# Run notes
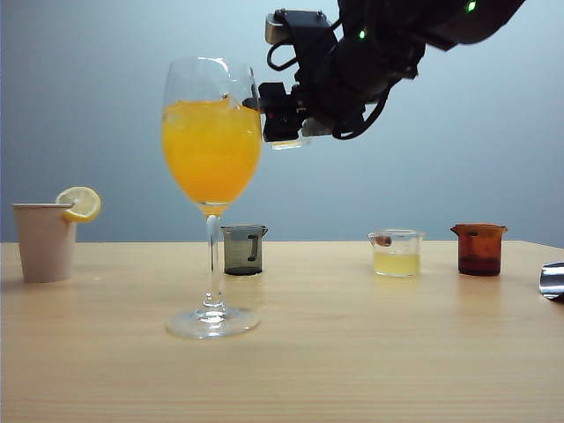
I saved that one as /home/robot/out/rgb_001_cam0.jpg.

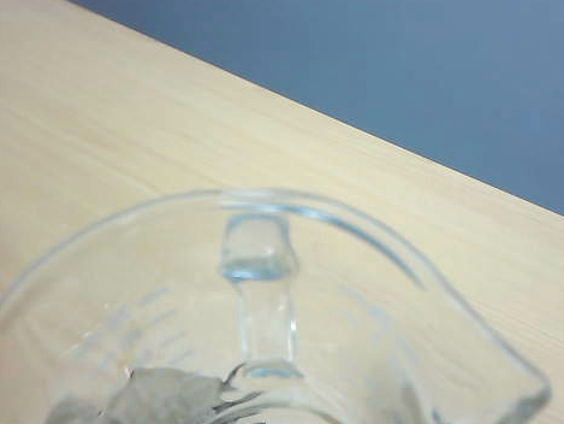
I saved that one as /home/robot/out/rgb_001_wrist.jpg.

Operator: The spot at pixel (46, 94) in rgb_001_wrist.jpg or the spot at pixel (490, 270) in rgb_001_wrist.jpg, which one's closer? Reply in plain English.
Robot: Comparing how far the spot at pixel (490, 270) in rgb_001_wrist.jpg and the spot at pixel (46, 94) in rgb_001_wrist.jpg are from the camera, the nearer is the spot at pixel (490, 270) in rgb_001_wrist.jpg.
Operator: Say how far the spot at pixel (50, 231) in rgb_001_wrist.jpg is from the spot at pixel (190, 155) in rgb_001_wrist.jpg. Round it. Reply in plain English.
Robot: distance from the spot at pixel (50, 231) in rgb_001_wrist.jpg to the spot at pixel (190, 155) in rgb_001_wrist.jpg is roughly 14 cm
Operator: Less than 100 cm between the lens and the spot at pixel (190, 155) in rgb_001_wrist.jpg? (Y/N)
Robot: Y
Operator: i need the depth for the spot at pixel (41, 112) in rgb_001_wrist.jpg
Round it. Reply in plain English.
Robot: Seen from the camera, the spot at pixel (41, 112) in rgb_001_wrist.jpg lies at a depth of 50 cm.
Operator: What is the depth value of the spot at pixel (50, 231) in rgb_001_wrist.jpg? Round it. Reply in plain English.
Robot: The camera is separated from the spot at pixel (50, 231) in rgb_001_wrist.jpg by 39 cm.
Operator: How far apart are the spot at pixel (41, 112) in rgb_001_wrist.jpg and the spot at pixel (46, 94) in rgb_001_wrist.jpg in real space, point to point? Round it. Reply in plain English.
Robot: Straight-line distance, the spot at pixel (41, 112) in rgb_001_wrist.jpg to the spot at pixel (46, 94) in rgb_001_wrist.jpg: 3 cm.
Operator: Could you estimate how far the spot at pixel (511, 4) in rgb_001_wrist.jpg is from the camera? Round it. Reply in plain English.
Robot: From the lens, the spot at pixel (511, 4) in rgb_001_wrist.jpg is about 55 cm away.
